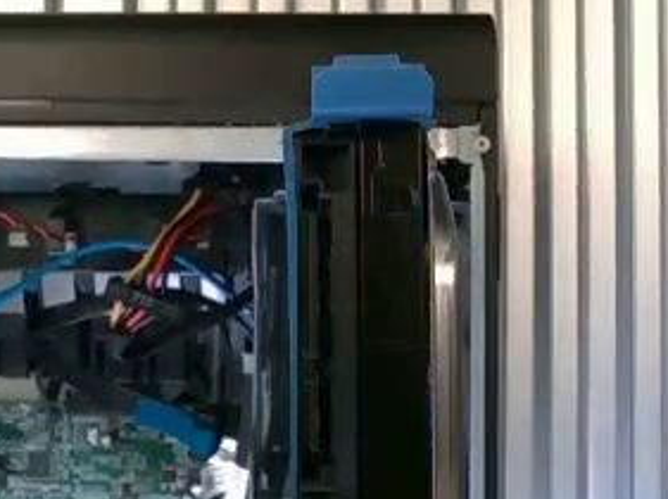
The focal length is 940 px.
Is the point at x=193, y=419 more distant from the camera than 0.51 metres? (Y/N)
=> N
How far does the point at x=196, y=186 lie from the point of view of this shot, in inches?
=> 12.3 inches
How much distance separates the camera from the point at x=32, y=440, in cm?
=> 43.5 centimetres
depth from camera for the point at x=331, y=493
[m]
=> 0.130 metres
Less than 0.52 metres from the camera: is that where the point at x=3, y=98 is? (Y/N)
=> Y
